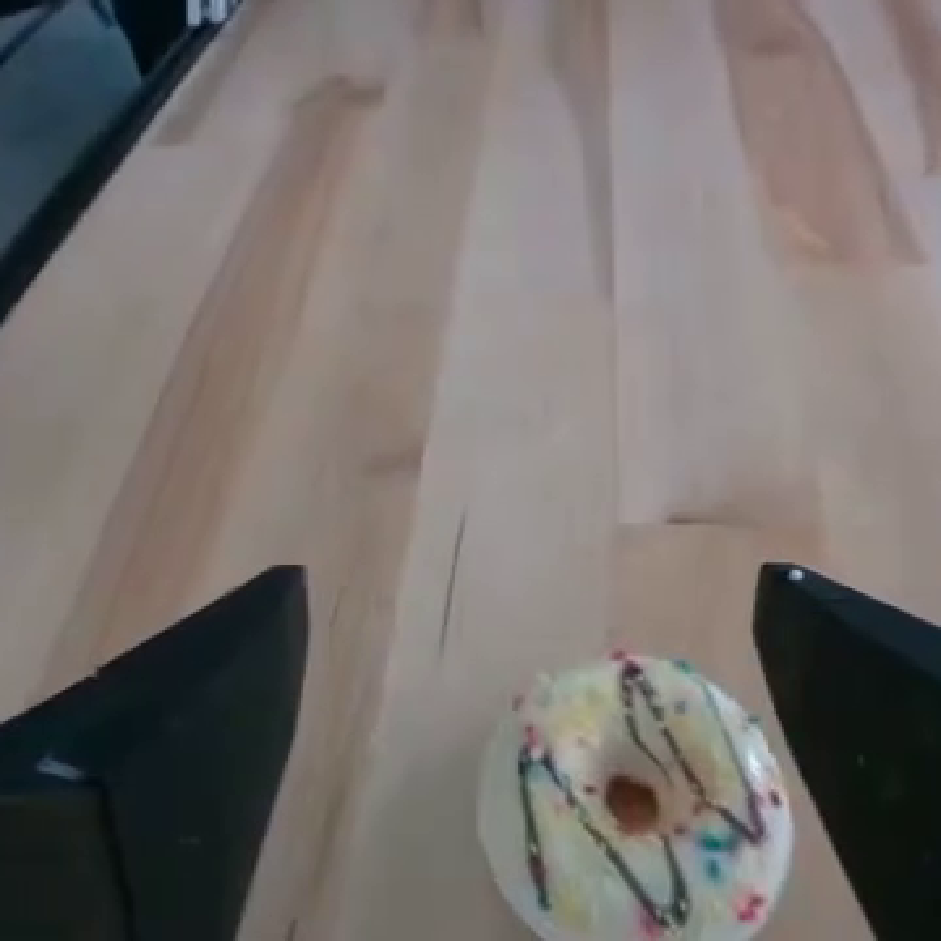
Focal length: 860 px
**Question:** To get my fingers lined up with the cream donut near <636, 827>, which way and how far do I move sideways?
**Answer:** Right: 1.4 centimetres

